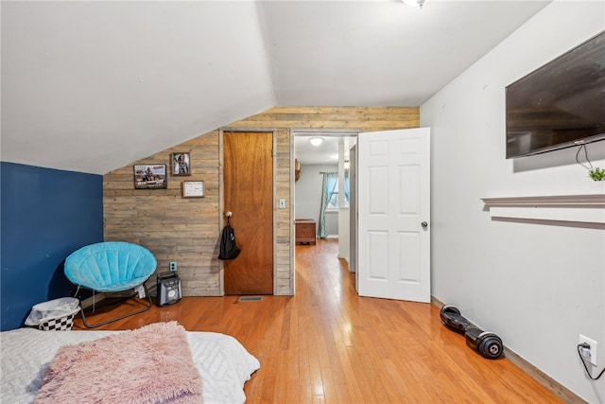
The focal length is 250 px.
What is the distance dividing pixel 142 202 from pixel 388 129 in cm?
322

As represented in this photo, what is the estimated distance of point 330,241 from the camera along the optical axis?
725 cm

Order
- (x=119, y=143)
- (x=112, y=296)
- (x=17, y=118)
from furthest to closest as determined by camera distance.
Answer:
1. (x=112, y=296)
2. (x=119, y=143)
3. (x=17, y=118)

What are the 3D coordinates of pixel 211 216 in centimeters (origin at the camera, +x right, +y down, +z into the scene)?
(-114, 18, 312)

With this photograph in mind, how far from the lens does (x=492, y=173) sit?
202cm

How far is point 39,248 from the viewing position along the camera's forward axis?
7.45 feet

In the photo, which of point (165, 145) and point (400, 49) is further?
point (165, 145)

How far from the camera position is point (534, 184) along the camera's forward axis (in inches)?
65.1

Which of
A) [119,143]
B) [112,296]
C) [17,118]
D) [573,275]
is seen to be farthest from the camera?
[112,296]

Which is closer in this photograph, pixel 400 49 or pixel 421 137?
pixel 400 49

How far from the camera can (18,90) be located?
59.0 inches

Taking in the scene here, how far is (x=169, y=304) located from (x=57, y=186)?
1655mm

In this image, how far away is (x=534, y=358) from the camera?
164cm

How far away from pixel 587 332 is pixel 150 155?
13.2 ft

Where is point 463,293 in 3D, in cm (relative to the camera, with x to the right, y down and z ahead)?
(152, 87, 235)

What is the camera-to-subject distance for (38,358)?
1.48 meters

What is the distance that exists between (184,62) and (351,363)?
2.54 m

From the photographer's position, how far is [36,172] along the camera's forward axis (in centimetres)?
227

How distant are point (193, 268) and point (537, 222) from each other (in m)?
3.32

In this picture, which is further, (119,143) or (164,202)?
(164,202)

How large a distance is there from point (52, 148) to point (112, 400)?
85.9 inches

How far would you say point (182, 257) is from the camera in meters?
3.09

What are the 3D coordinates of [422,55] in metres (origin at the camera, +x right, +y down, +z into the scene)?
(1.02, -1.25, 2.12)
